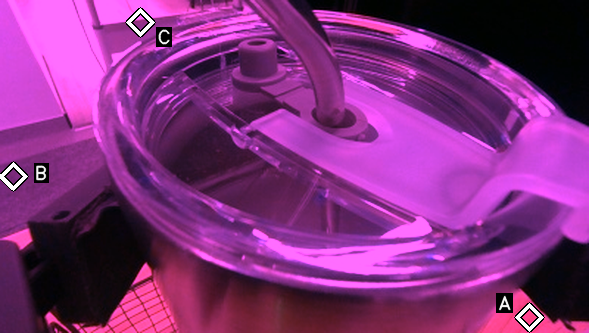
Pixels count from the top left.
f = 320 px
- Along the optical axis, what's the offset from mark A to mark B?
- 0.90 m
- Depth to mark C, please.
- 1.54 m
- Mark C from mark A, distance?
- 1.79 m
